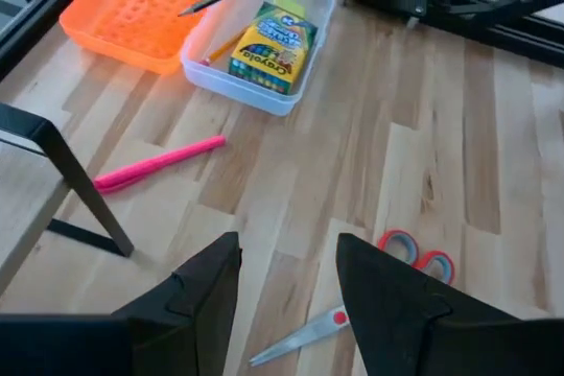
<question>In the picture, would the red-handled scissors at pixel (x=320, y=328) be moved right or left to get to the pink-red marker at pixel (x=159, y=165)?
a. left b. right</question>
<answer>a. left</answer>
<question>Which direction on screen, down or up, brings the pink-red marker at pixel (x=159, y=165) to the red-handled scissors at pixel (x=320, y=328)?
a. down b. up</question>
<answer>a. down</answer>
